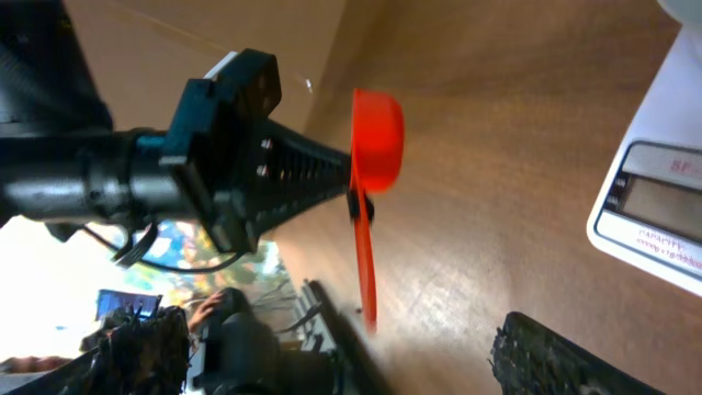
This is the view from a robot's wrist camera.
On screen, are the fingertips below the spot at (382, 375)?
No.
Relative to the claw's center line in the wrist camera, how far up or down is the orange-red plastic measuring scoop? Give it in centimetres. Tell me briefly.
Nudge it 2.9 centimeters up.
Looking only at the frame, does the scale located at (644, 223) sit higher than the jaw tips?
Yes.
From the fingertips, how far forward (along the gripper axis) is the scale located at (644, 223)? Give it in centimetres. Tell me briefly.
9.0 centimeters in the pointing direction.
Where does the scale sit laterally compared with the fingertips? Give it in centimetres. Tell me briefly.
I'd say 15.3 centimeters right.
